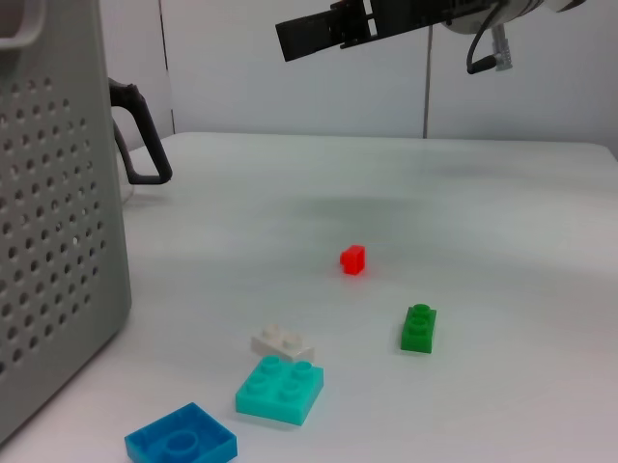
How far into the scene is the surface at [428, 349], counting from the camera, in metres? about 0.300 m
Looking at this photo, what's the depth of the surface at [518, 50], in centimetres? about 73.6 cm
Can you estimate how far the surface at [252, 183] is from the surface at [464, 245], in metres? about 0.257 m
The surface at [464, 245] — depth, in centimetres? about 43.7 cm
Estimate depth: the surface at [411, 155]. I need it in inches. about 27.9 in
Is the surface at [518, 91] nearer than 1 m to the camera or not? yes
